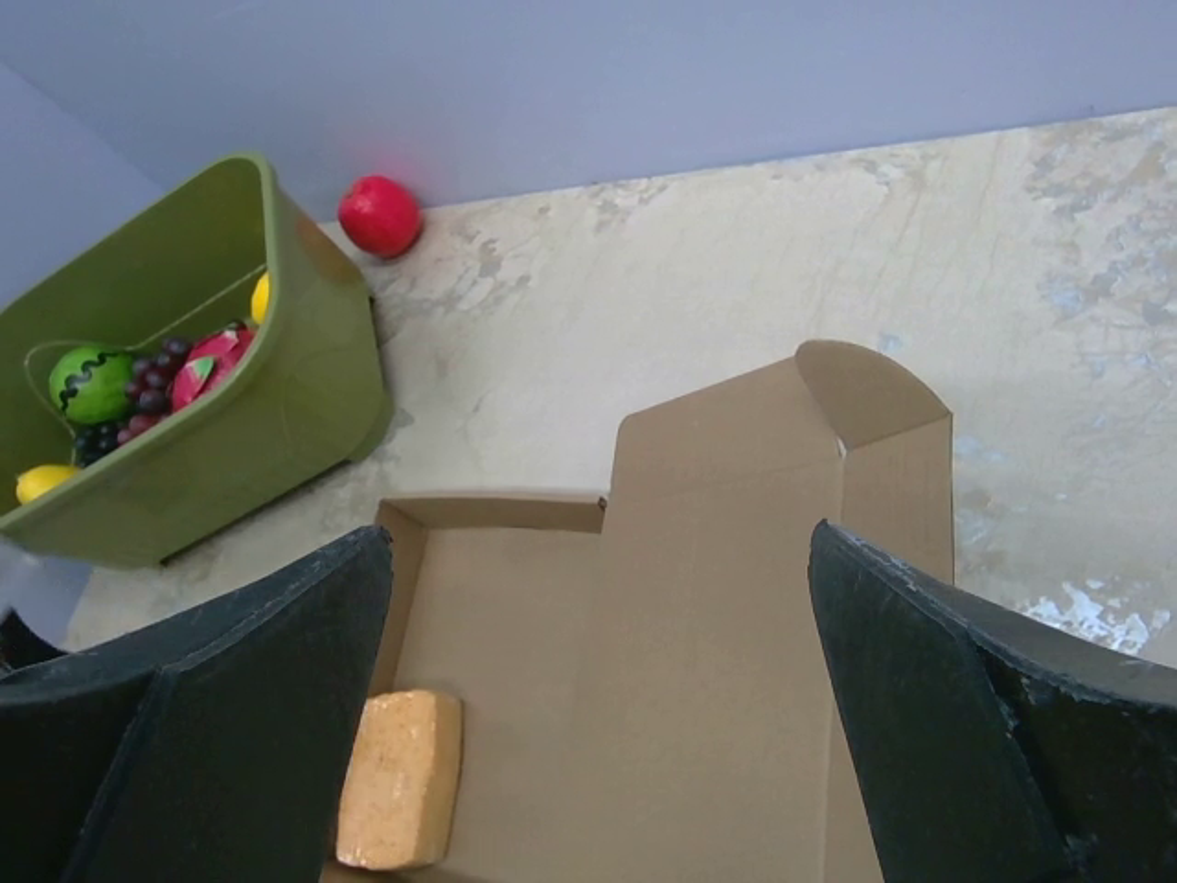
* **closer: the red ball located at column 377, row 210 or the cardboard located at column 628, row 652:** the cardboard
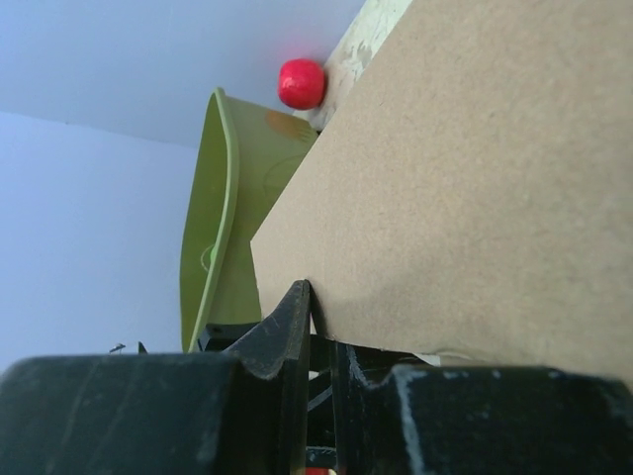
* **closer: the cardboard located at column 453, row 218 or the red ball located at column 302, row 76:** the cardboard
